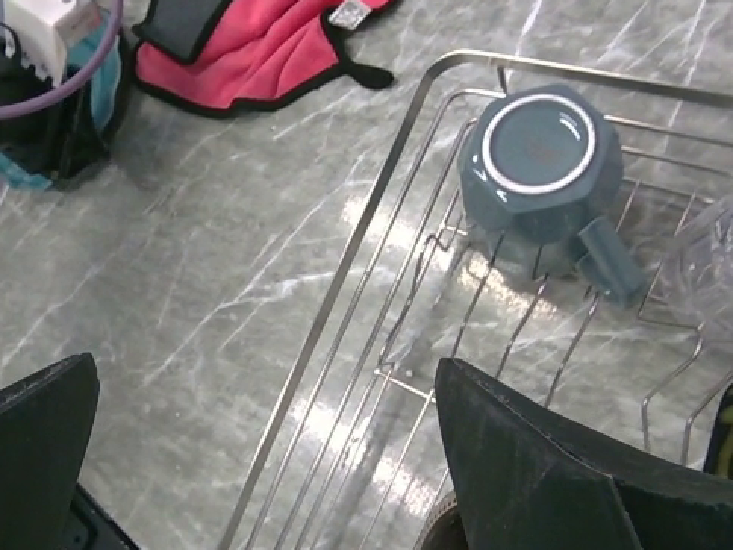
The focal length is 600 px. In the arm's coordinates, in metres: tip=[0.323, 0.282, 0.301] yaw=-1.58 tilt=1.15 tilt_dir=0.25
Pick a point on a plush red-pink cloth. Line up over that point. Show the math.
Plush red-pink cloth: at (274, 49)
Going straight down, the gripper lands at: (496, 400)
Error right in the picture ~ -0.160 m
Error up in the picture ~ 0.300 m
Picture right, in the arm's axes = (cos(yaw), sin(yaw)) = (cos(-1.58), sin(-1.58)) = (-0.009, -1.000)
Picture up, in the arm's axes = (-sin(yaw), cos(yaw)) = (1.000, -0.009)
Move = error right * picture right + error up * picture up = -0.160 * (-0.009, -1.000) + 0.300 * (1.000, -0.009) = (0.301, 0.157) m
New position = tip + move = (0.323, 0.282) + (0.301, 0.157) = (0.624, 0.439) m
Distance to move = sqrt(0.301**2 + 0.157**2) = 0.339 m
Lined up already (within 0.02 m)? 0.339 >= 0.02, so no
